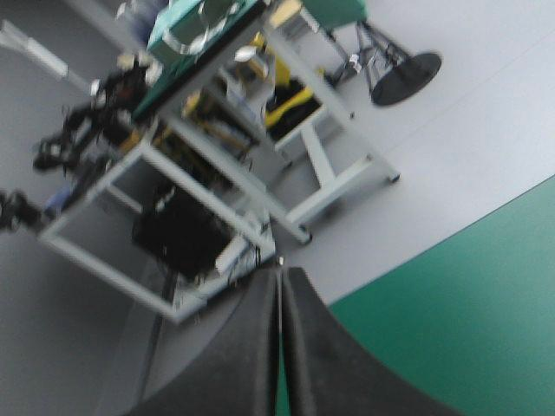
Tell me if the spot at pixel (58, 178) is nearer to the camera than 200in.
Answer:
Yep.
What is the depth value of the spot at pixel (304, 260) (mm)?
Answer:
2241mm.
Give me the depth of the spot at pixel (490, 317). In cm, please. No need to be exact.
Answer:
44cm.
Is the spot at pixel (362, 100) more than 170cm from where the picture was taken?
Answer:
Yep.
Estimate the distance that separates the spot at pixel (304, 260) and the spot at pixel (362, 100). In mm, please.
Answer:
1423mm.
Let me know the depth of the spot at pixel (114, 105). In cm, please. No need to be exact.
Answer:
204cm.
